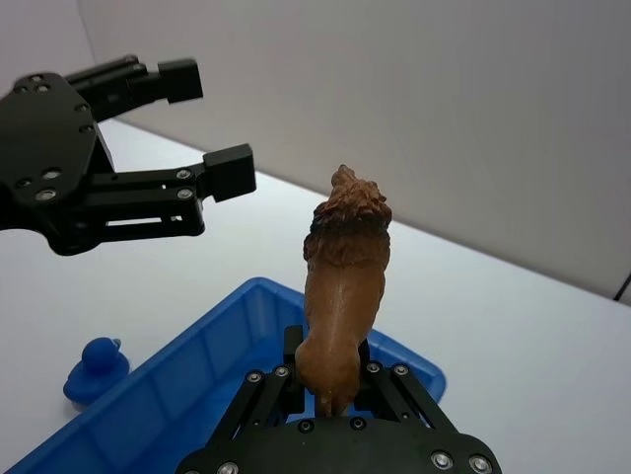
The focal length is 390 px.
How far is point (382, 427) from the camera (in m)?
0.110
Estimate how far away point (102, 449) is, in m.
0.252
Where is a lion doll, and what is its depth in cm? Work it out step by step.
Position in the image: (344, 287)
Endpoints: (320, 411), (358, 178)
Size in pixels = sqrt((358 - 320)^2 + (411 - 178)^2) = 236 px
Actual size ≈ 9.1 cm
Depth = focal length * actual size / size in pixels = 390 * 9.1 / 236 = 15.0 cm
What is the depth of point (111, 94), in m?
0.179
